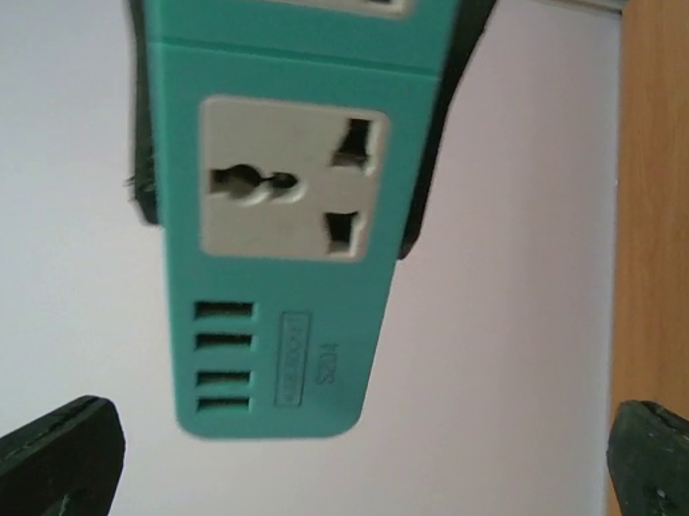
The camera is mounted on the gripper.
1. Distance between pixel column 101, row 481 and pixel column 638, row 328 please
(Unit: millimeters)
approx. 574 mm
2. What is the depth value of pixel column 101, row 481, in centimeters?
approx. 9.1 cm
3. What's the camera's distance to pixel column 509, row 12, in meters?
approx. 0.762 m
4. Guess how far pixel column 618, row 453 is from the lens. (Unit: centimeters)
approx. 9.1 cm
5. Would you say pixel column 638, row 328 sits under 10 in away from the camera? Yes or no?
no
